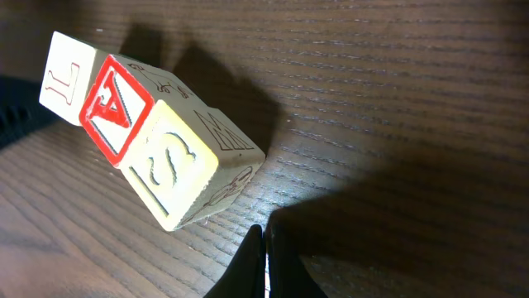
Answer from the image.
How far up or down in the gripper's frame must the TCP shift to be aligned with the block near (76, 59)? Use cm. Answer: 6.0 up
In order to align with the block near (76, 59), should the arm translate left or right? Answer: left
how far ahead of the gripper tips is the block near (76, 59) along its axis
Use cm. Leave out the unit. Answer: 3.2
